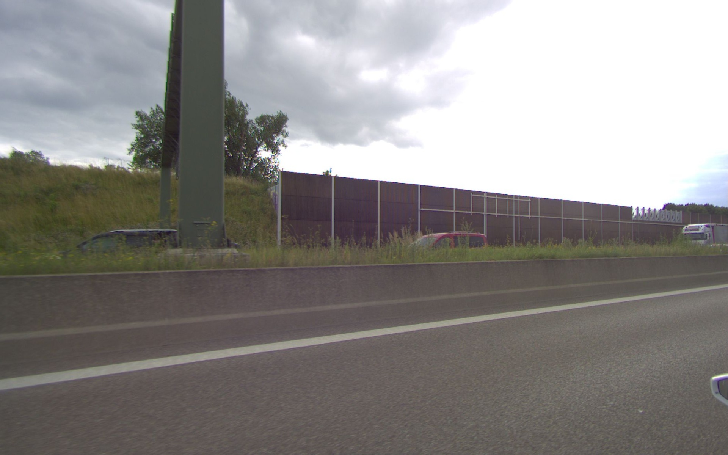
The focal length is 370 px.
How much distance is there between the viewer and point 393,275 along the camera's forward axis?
666 centimetres

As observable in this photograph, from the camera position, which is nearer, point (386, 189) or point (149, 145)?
point (386, 189)

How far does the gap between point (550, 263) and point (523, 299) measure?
152cm

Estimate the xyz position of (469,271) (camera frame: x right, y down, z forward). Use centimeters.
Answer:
(210, 81, 762)

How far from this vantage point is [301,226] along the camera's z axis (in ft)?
108

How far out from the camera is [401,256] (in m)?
7.21

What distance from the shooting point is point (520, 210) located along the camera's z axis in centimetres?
4778

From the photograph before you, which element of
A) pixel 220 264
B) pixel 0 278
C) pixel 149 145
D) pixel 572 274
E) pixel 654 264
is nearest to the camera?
pixel 0 278

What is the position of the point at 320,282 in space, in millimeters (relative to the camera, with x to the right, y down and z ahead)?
(-734, 808, 5981)

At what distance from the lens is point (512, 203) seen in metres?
47.1

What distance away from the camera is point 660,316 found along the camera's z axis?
6.93 metres

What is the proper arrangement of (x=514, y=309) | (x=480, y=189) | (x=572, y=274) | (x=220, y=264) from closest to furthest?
(x=220, y=264)
(x=514, y=309)
(x=572, y=274)
(x=480, y=189)

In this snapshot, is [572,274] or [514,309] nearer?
[514,309]

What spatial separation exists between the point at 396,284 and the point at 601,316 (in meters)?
3.73

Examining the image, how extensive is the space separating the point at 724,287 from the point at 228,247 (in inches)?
538

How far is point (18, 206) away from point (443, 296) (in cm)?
3457

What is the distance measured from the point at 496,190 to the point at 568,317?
41345 mm

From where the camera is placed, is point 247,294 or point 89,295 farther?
point 247,294

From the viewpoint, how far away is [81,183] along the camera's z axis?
106ft

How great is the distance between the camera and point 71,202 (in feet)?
99.0

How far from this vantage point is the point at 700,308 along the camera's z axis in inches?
302

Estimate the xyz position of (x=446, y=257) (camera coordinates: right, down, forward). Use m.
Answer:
(1.68, 0.54, 7.84)

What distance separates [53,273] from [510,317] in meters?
6.62
